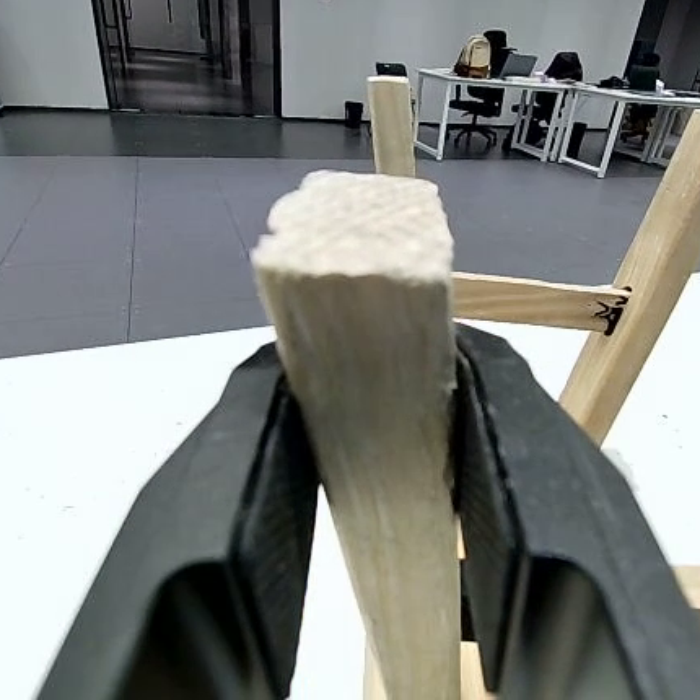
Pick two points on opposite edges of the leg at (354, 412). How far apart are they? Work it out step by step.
Physical size ≈ 8.4 cm
Opposite edges: (351, 172), (358, 607)
Apparent size = √((358 − 351)² + (607 − 172)²) = 435 px
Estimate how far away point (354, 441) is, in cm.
7.6
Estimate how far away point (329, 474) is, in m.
0.080
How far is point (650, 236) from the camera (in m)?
0.179
